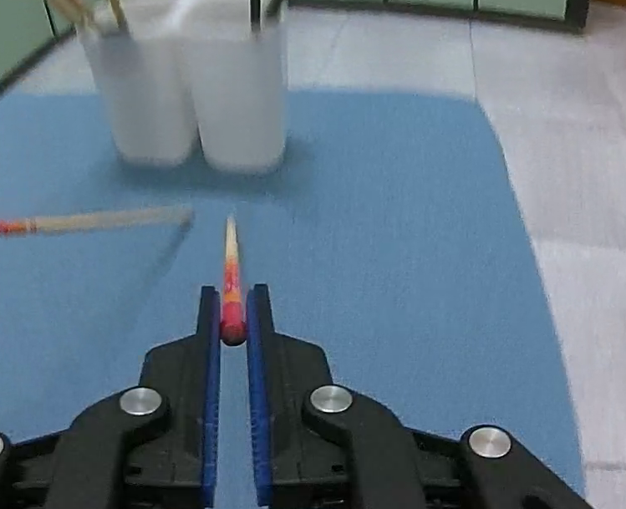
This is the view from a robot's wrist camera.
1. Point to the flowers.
I can't spot any flowers.
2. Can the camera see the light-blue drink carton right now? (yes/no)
no
